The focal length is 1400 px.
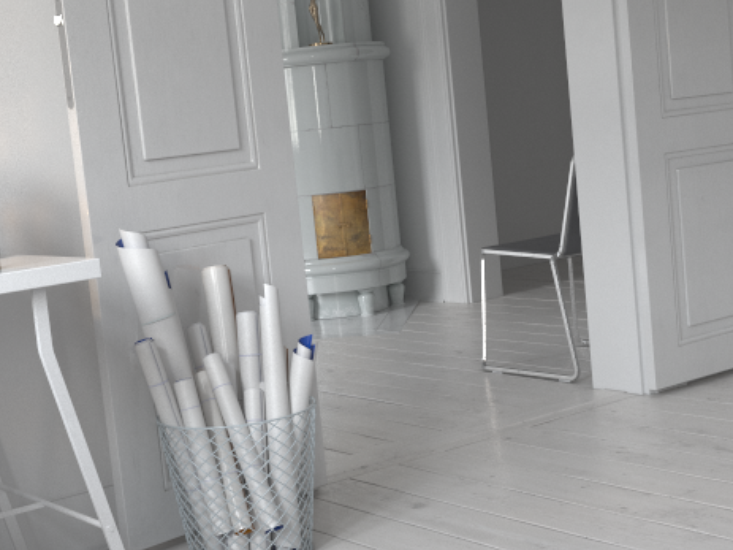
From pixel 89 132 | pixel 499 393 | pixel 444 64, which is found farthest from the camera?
pixel 444 64

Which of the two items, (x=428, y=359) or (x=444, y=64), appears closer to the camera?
(x=428, y=359)

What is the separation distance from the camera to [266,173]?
3604mm

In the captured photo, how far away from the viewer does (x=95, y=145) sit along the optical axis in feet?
10.6

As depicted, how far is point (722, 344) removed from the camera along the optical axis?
4.74m

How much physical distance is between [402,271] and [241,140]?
364 cm

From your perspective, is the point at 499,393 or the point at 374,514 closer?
the point at 374,514

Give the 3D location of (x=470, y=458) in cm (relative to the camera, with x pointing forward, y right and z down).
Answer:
(399, 30, 52)

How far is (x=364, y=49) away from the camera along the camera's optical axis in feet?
22.5

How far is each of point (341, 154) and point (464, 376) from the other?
196 cm

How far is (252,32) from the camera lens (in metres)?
3.57

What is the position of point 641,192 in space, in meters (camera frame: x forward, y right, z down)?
(4.48, 0.87, -0.26)

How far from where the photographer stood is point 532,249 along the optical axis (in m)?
5.09

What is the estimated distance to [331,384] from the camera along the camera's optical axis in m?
5.29

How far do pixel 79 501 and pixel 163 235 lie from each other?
0.68 meters

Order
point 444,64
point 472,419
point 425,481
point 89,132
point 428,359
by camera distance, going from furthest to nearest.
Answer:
1. point 444,64
2. point 428,359
3. point 472,419
4. point 425,481
5. point 89,132

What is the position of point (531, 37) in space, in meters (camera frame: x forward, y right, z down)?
(8.43, 0.98, -1.41)

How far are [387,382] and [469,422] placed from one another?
82cm

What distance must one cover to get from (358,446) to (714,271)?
1357 mm

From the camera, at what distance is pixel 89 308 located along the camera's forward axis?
339 centimetres

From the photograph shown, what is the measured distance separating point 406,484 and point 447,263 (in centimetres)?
347

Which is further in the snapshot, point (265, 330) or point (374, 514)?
point (374, 514)

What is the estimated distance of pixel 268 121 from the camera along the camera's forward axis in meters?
3.61
